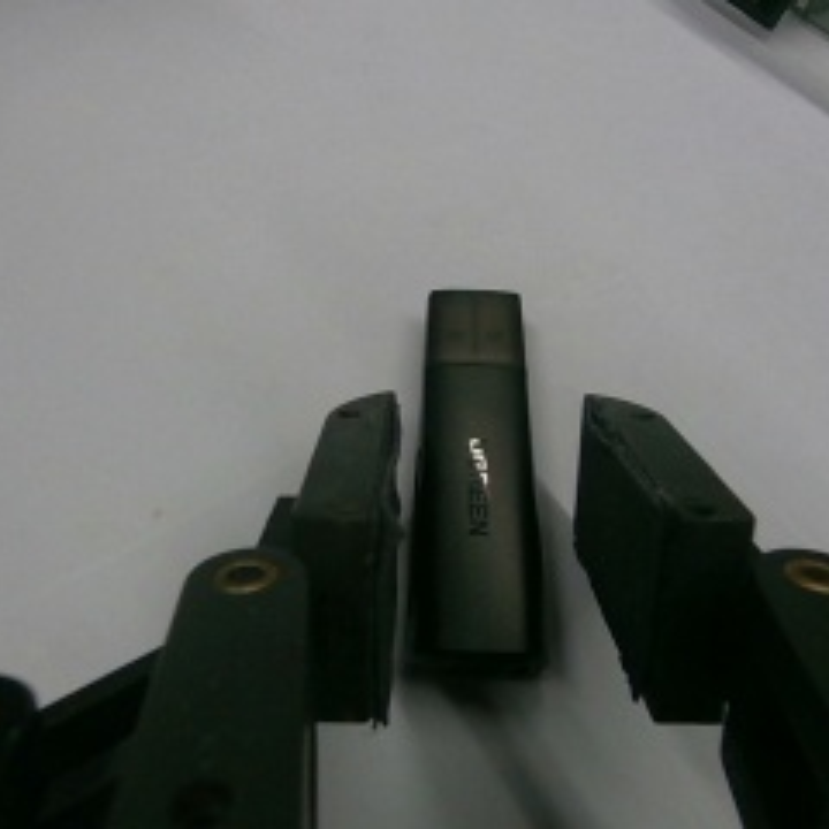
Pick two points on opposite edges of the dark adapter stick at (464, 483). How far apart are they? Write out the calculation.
True size: about 1.4 cm
Opposite edges: (419, 483), (533, 483)
Apparent size = 533 - 419 = 114 px
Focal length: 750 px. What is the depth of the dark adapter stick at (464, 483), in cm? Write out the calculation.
Distance = focal length * true size / apparent size = 750 * 1.4 / 114 = 9.2 cm
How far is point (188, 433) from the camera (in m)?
0.121
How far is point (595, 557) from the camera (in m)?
0.086
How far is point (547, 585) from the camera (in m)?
0.100
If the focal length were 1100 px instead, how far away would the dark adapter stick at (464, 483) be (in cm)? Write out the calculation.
Distance = focal length * true size / apparent size = 1100 * 1.4 / 114 = 13.5 cm
